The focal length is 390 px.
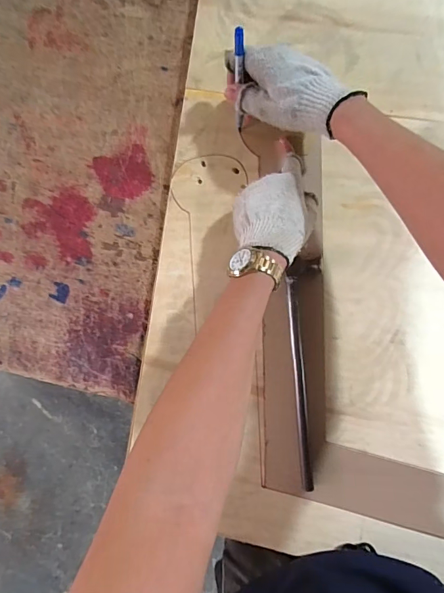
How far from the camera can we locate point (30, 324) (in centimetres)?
58.6

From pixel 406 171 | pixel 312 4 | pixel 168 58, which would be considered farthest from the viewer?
pixel 168 58

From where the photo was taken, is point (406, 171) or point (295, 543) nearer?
point (406, 171)

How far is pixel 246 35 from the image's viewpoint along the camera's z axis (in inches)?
19.48

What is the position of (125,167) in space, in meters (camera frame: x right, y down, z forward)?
(-0.135, -0.180, 0.549)

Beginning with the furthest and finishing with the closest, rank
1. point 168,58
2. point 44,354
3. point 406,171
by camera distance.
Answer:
1. point 44,354
2. point 168,58
3. point 406,171

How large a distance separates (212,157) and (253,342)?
0.887 feet

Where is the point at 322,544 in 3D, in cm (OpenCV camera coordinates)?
(13.2, 32.8, 51.7)

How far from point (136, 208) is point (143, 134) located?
100 millimetres

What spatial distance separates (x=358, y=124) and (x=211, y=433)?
0.307m

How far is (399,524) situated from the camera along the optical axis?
1.635ft

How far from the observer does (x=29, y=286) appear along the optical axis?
1.917 ft

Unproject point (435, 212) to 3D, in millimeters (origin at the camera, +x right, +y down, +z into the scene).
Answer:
(169, -66, 310)

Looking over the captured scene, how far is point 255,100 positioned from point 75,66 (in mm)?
287

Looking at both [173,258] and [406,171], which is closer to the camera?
[406,171]

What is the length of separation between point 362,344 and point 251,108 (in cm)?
31.1

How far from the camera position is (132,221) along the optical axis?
55.4 cm

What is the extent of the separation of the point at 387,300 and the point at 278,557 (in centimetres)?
37.0

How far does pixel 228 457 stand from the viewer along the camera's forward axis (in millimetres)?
315

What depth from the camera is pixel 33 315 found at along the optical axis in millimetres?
586

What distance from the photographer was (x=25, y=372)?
0.599 metres

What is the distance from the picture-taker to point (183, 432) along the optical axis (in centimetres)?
30.3
